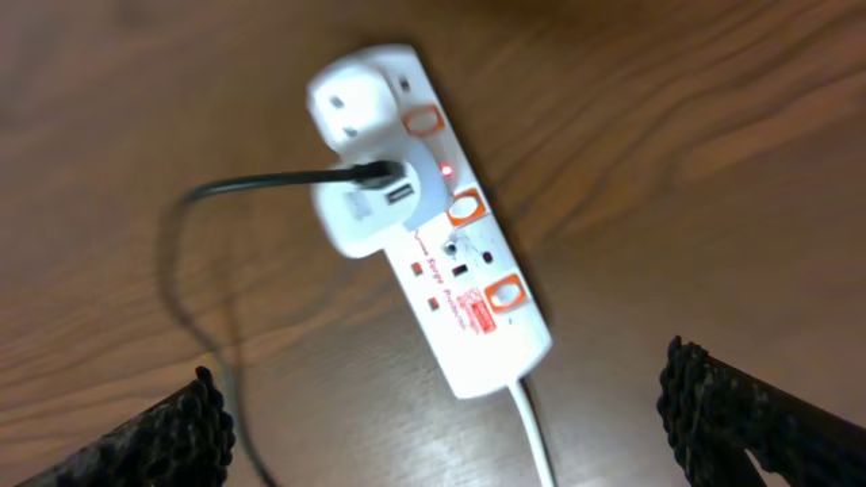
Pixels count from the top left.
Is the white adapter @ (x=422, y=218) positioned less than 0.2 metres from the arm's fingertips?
Yes.

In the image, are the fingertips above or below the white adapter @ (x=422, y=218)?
Below.

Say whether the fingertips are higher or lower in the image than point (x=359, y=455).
Higher.

